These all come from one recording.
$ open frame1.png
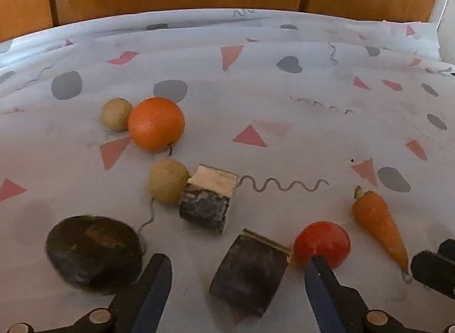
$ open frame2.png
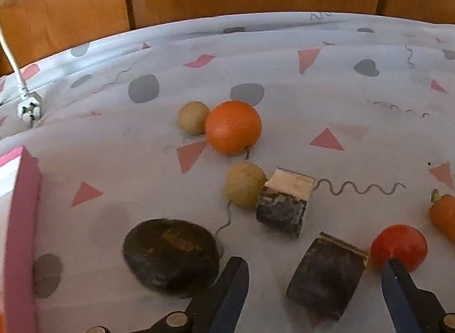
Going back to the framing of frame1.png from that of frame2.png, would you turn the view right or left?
right

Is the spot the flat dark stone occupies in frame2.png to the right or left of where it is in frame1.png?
right

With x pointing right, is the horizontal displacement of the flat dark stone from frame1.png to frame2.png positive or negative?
positive

